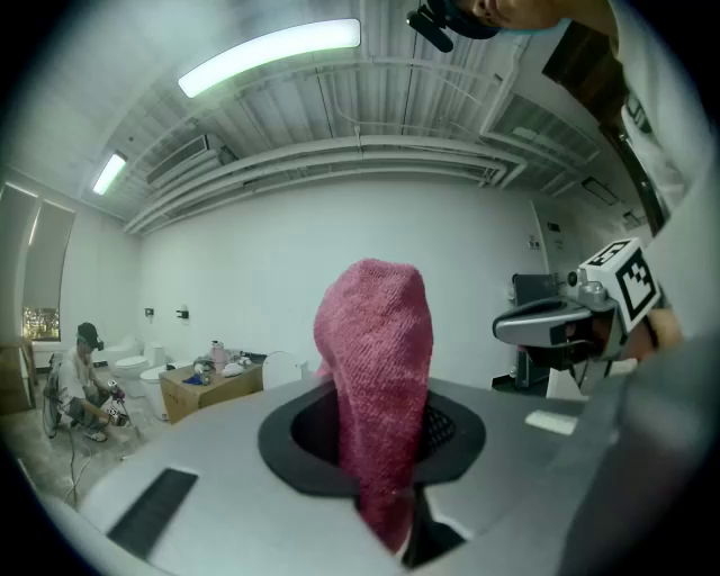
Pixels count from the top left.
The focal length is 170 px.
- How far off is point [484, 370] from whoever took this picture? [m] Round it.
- 1.31 m
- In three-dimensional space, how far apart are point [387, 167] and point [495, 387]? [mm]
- 2390 mm
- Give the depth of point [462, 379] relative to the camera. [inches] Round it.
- 52 in
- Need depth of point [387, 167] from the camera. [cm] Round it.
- 146 cm
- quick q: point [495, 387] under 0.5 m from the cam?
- no
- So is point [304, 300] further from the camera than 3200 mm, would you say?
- no
